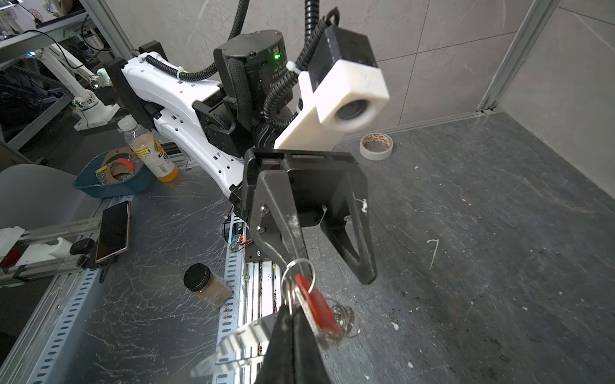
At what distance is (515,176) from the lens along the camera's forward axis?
517 mm

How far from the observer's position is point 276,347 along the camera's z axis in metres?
0.068

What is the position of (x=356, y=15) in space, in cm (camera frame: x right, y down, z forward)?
(15.2, -40.5, 52.5)

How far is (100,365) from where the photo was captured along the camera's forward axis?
40.9 centimetres

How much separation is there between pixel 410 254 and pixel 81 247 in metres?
0.810

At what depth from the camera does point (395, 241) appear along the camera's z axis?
46.8 centimetres

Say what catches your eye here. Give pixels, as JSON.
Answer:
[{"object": "keyring", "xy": [315, 305]}, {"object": "split ring", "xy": [298, 276]}]

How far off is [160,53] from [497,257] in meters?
0.703

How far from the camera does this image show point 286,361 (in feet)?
0.206

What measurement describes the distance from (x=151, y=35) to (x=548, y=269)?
0.952 meters

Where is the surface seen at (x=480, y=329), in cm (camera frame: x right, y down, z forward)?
(31.0, 21.3, 35.7)

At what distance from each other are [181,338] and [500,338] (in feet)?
1.820

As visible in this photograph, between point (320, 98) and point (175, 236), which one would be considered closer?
point (320, 98)

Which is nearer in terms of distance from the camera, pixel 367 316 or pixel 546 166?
pixel 367 316

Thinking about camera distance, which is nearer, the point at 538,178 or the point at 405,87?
the point at 538,178

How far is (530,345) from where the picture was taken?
0.336 metres

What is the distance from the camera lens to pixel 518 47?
1.953ft

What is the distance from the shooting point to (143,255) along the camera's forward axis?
0.545 metres
